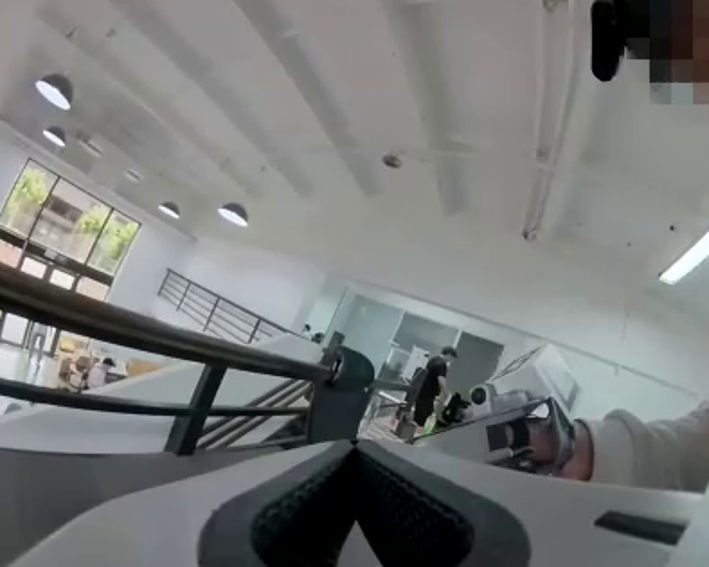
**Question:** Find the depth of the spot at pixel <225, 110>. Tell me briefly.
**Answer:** The spot at pixel <225, 110> sits 3713 millimetres from the camera.

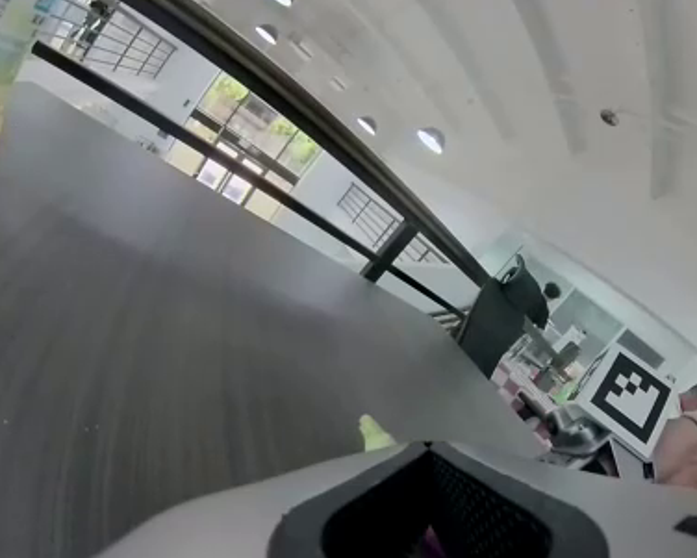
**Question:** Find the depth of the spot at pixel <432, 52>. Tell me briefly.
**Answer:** The spot at pixel <432, 52> sits 4038 millimetres from the camera.

